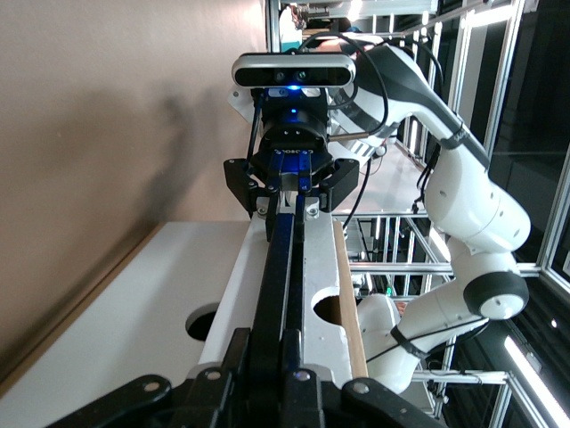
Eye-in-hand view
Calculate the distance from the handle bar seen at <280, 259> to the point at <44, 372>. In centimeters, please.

about 15.4 cm

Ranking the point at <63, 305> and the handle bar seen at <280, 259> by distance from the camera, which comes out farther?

the point at <63, 305>

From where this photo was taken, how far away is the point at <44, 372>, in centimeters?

about 20.1 cm

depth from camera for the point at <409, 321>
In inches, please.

about 29.0 in

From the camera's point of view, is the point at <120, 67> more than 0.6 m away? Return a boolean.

false

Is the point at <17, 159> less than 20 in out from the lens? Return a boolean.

true

